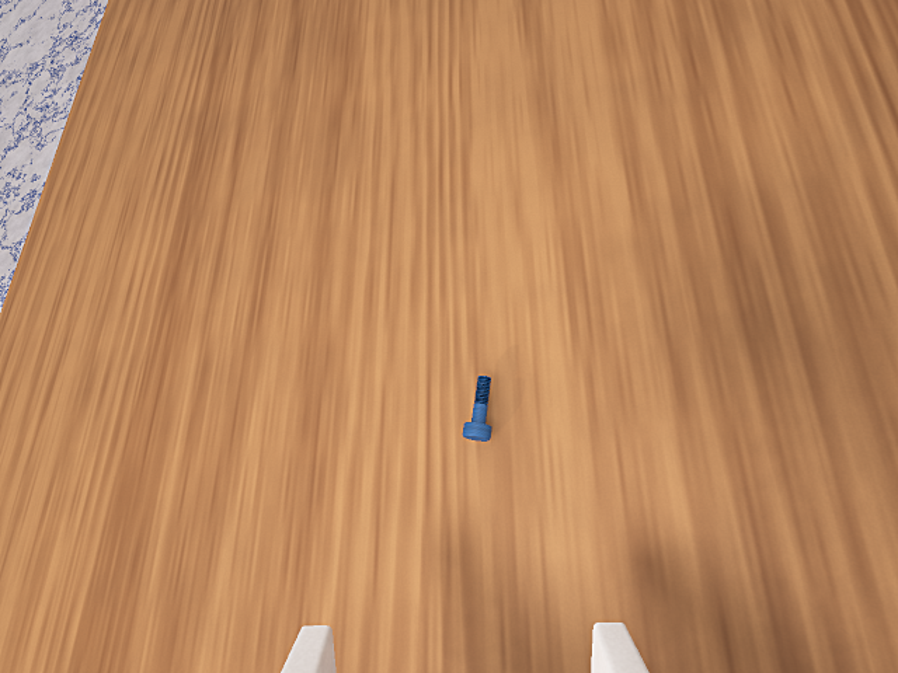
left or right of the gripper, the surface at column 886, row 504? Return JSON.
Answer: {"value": "right"}
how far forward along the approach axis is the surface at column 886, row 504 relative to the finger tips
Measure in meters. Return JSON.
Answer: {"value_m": 0.055}
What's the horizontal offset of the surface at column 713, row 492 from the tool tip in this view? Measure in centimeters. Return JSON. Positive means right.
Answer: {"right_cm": 8.8}
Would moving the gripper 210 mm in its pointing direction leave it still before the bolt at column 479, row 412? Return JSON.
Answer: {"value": false}
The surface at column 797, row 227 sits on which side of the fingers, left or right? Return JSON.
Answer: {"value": "right"}
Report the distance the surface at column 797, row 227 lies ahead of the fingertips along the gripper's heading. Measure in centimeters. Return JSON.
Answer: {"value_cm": 11.9}
